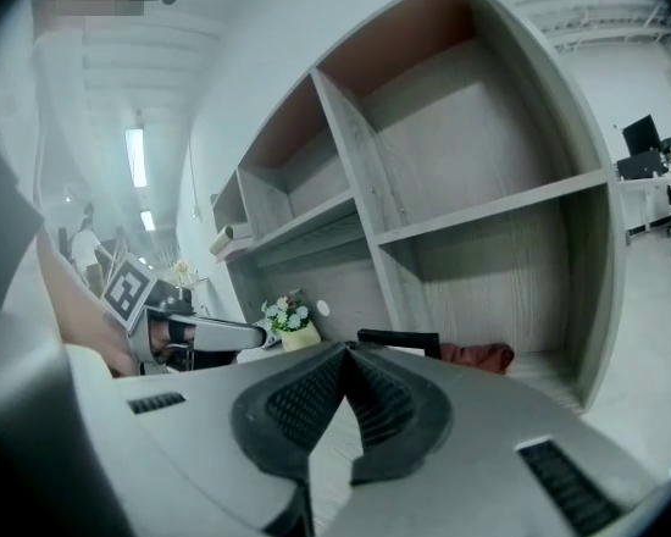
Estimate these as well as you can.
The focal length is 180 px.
The spot at (423, 247) — depth in cm? Round it.
30 cm
What is the distance between the camera and the spot at (210, 189) in cm? Round it.
102 cm
How far does the dark red cloth lie from the point of view of this shot in cm? Round it.
26 cm
